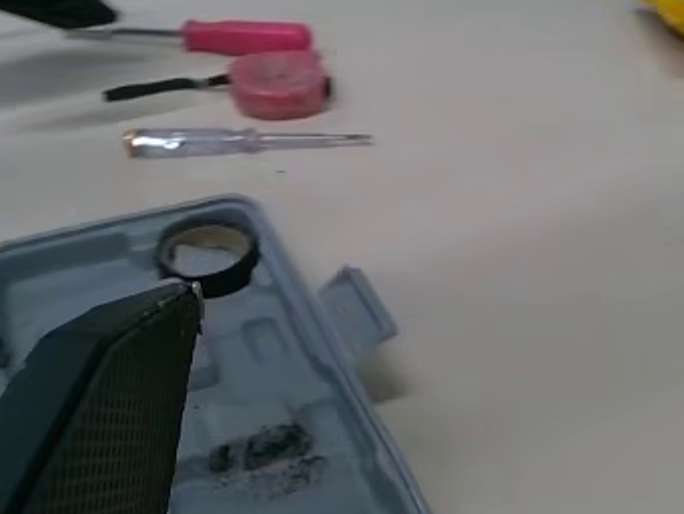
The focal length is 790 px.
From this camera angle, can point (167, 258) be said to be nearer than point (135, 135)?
Yes

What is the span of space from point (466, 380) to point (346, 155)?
17.1cm

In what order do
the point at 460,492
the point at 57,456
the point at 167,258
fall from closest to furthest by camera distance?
1. the point at 57,456
2. the point at 460,492
3. the point at 167,258

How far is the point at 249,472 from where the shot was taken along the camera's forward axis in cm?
25.0

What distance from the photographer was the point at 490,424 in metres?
0.27

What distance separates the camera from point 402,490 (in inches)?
9.45

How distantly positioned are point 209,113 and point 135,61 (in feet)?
0.28

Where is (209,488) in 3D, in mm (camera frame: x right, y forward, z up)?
(-41, 246, -72)

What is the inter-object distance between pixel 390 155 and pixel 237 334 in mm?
159

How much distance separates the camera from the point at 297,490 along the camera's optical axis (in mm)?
244

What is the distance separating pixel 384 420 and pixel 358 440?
0.055 feet

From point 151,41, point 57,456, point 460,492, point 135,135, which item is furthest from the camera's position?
point 151,41

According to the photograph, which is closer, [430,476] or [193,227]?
[430,476]

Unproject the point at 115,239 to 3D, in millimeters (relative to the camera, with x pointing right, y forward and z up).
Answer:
(-98, 342, 7)

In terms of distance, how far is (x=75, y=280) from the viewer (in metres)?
0.33

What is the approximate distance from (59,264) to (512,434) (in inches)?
7.90

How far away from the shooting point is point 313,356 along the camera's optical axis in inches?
11.22

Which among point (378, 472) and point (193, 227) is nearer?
point (378, 472)

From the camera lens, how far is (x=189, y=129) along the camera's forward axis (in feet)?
1.43

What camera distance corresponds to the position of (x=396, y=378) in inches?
11.22

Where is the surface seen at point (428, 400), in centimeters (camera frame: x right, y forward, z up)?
(3.0, 27.6, -5.1)

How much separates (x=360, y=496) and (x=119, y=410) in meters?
0.18

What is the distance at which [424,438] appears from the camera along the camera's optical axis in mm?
264
